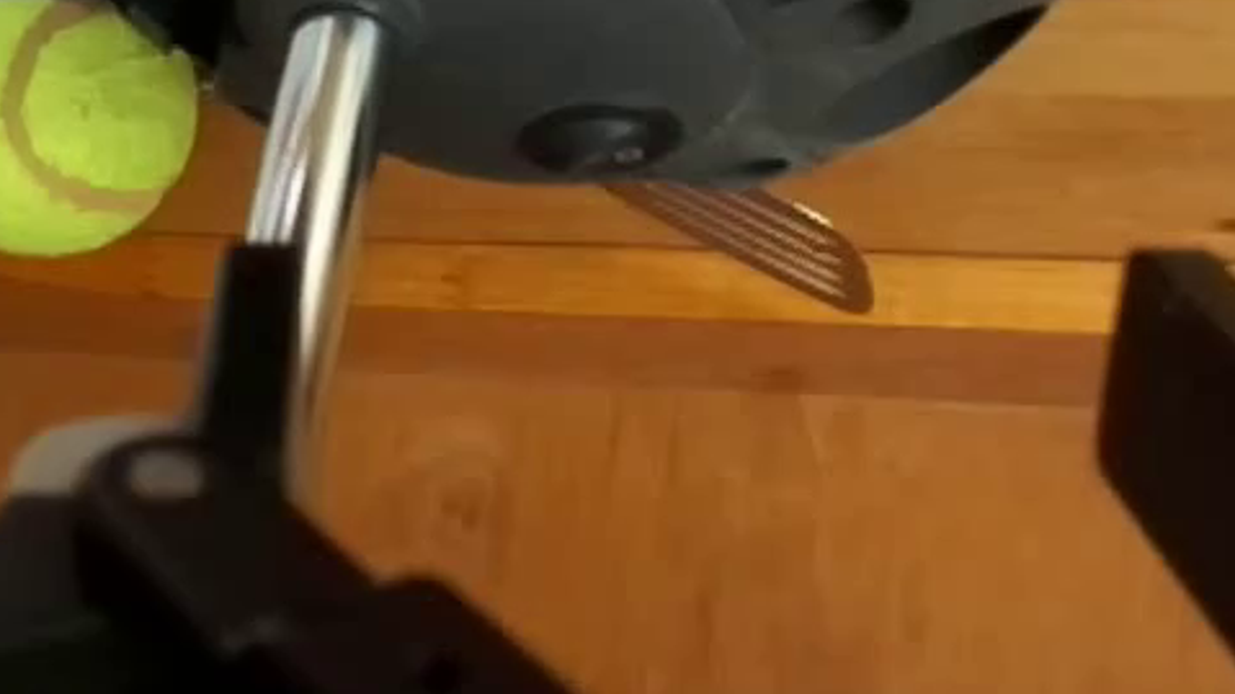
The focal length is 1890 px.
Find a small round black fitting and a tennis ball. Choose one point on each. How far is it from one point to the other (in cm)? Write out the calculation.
Small round black fitting: pixel (596, 138), depth ≈ 25.3 cm
Tennis ball: pixel (42, 119), depth ≈ 37.1 cm
Offset across the image ≈ 9.3 cm
Depth offset = 37.1 − 25.3 = 11.8 cm
Distance = √(offset across the image² + depth offset²) = √(9.3² + 11.8²) = 15.0 cm
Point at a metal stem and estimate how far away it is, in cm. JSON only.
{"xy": [320, 166], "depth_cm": 23.3}
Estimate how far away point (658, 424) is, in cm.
48.8
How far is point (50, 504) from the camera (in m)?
0.126
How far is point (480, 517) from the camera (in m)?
0.489
